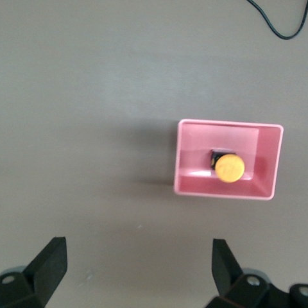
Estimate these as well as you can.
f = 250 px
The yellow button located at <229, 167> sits 0.336 metres from the camera.
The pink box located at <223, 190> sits 0.380 metres from the camera.
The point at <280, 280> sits 0.455 metres from the camera.
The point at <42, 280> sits 0.119 metres from the camera.
